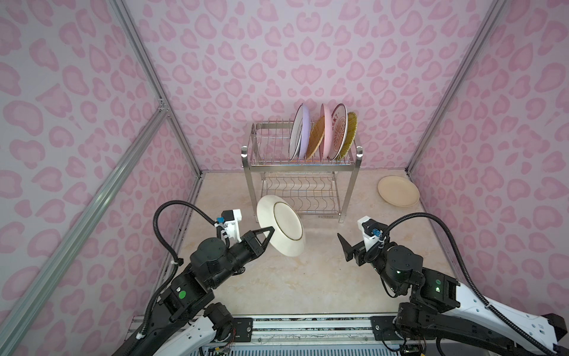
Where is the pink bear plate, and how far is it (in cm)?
(324, 153), 74.4 cm
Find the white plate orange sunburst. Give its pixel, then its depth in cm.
(339, 119), 82.3 cm
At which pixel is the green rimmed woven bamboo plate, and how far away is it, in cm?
(350, 140), 72.6 cm
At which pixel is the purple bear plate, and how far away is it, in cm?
(306, 123), 69.8 cm
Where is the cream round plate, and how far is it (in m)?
(399, 191), 1.165 m
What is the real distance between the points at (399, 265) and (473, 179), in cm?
64.1
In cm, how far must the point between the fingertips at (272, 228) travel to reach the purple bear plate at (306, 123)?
34.0
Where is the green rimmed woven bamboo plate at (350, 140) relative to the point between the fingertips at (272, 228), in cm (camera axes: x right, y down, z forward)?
24.6, -27.3, 9.4
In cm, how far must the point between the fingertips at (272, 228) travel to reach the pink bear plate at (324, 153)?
30.4
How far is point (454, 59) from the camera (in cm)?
83.3
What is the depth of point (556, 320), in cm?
44.7
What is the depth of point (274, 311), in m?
0.79
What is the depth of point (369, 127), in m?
1.07
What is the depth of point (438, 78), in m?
0.89
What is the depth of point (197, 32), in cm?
77.3
